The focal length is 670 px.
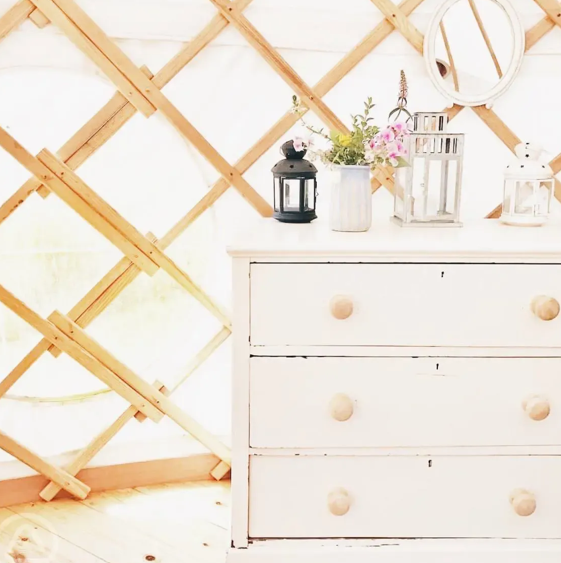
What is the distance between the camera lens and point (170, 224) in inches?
74.8

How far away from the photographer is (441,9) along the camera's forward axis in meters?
1.79

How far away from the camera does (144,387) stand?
73.3 inches

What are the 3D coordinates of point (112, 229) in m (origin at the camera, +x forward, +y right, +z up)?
(1.77, -0.44, 0.14)

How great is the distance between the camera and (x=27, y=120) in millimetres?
1731

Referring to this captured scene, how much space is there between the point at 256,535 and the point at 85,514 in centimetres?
58

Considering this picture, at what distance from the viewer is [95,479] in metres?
1.91

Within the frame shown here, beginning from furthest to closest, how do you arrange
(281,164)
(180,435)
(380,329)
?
(180,435) > (281,164) > (380,329)

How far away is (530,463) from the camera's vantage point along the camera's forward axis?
58.0 inches

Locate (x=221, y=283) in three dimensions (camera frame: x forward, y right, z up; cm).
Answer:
(192, -17, 0)

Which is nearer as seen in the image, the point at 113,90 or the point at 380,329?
the point at 380,329

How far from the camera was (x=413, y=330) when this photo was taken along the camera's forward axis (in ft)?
4.65

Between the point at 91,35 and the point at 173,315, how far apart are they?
79cm

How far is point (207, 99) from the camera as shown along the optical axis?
180cm

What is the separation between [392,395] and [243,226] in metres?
0.56

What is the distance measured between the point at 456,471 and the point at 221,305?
784 millimetres

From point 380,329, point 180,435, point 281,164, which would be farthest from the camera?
point 180,435

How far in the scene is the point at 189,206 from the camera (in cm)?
189

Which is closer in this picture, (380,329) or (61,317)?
(380,329)

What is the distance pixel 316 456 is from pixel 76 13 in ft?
3.98

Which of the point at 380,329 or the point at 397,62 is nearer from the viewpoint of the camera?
the point at 380,329

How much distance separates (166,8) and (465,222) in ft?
3.14

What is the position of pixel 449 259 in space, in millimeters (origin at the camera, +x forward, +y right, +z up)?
(1393, 354, 45)
